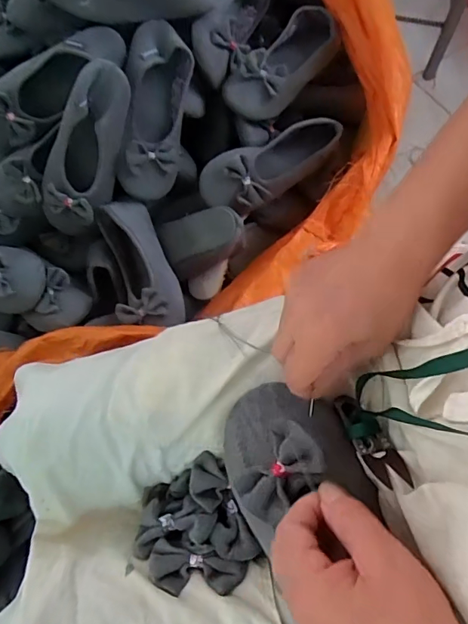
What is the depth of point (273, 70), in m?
0.707
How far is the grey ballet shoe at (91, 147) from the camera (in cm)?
65.9
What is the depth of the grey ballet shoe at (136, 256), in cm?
69.1
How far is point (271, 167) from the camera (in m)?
0.682
